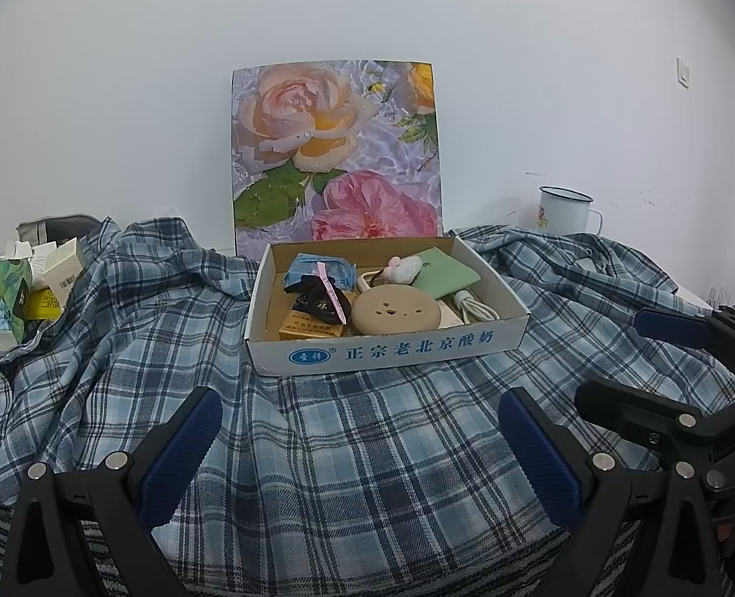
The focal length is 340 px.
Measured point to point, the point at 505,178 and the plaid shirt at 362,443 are 57 centimetres apart.
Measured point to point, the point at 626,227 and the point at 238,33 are 100 centimetres apart.
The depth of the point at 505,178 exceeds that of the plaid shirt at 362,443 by 38 centimetres.
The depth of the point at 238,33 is 37 centimetres.
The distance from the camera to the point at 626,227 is 71 centimetres.
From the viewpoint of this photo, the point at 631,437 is 8 centimetres away.
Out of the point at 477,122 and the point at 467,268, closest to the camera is the point at 467,268.
